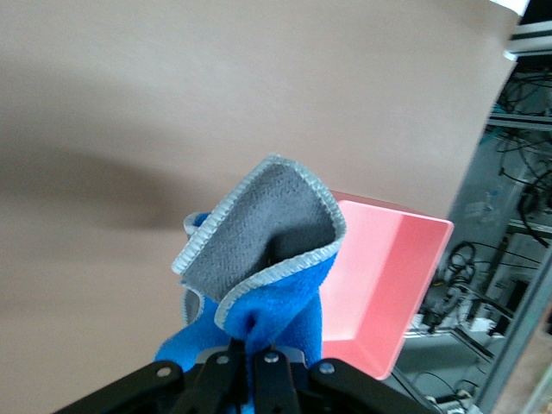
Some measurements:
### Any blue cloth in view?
yes

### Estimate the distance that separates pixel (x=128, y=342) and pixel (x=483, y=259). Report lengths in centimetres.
197.6 cm

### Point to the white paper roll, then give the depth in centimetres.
No white paper roll in view, so I can't say.

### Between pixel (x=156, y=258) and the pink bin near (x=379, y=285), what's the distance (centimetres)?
42.9 cm

